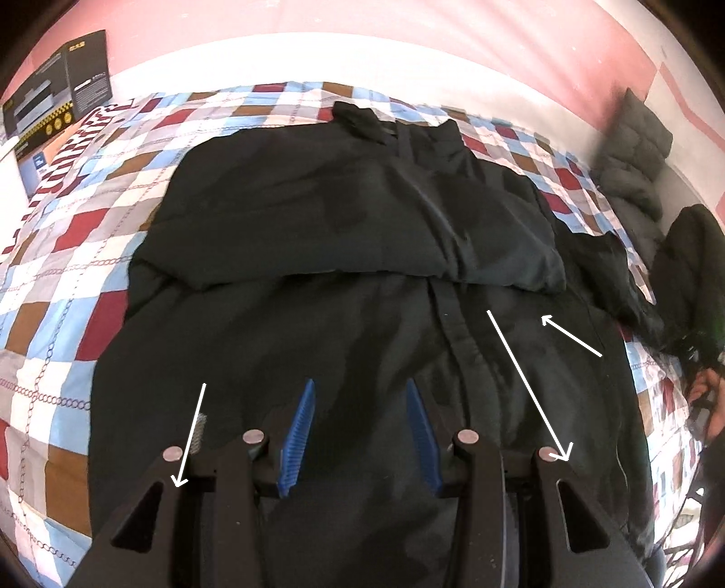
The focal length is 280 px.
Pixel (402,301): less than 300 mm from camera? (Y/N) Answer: Y
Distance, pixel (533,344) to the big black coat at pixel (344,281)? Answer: 155 mm
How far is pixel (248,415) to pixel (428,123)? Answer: 598 mm
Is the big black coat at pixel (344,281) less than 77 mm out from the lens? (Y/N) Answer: N
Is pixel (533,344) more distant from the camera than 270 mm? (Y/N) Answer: N
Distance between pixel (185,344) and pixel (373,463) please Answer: 128 mm
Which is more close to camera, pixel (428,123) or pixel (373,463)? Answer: Pixel (373,463)
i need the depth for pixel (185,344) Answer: 145 mm
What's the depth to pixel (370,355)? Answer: 164 mm
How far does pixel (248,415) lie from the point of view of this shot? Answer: 133 mm
